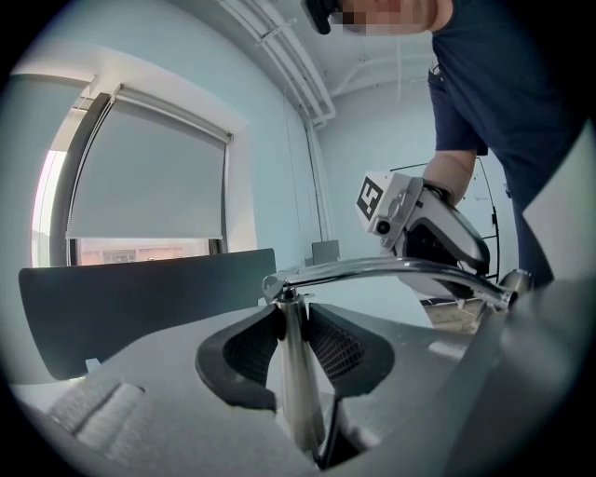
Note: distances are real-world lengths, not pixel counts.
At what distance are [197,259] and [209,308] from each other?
6.08 inches

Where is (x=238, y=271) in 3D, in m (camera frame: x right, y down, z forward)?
(-0.208, 0.123, 0.471)

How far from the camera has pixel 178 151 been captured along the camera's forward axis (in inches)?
19.93

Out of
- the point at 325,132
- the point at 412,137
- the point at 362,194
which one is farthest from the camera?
the point at 325,132

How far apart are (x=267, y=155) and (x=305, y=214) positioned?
0.616m

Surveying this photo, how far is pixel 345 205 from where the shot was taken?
1.772 metres

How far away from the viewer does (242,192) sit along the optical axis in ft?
2.316

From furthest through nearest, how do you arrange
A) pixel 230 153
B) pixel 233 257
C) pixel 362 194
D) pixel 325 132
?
pixel 325 132 → pixel 230 153 → pixel 233 257 → pixel 362 194

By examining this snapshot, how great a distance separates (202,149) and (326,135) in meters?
1.905

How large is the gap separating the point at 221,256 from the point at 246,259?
10.4 centimetres

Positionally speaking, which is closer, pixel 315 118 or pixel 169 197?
pixel 169 197

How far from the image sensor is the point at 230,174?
760 millimetres

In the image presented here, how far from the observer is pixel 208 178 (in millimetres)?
672

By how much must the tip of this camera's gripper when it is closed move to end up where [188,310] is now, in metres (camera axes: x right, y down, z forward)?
(-0.309, 0.151, 0.195)

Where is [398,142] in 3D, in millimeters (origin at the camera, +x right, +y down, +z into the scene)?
(1381, -1306, 1459)

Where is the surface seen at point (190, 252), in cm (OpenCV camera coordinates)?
(-59.7, 8.4, 67.3)

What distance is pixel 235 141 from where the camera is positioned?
0.760m

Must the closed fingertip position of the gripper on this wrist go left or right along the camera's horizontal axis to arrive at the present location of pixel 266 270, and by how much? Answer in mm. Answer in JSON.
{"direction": "left", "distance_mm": 140}

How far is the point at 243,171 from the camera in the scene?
27.91 inches

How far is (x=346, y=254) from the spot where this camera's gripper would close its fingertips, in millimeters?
1773

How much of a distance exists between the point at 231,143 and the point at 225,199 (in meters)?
0.397

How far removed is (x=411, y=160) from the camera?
140.4 centimetres

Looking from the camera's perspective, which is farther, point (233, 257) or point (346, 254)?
point (346, 254)

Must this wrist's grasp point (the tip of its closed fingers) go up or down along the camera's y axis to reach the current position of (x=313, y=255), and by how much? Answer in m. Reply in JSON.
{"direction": "down", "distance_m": 0.080}

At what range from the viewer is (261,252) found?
57.7cm

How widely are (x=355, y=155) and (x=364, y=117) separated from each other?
2.328 feet

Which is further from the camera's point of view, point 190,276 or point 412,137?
point 412,137
